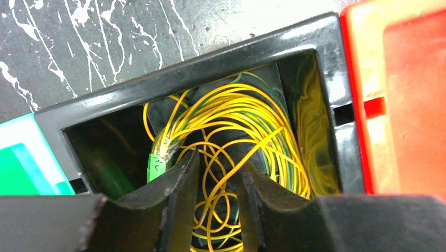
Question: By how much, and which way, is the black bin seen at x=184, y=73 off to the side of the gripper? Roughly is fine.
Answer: Left by 1 centimeter.

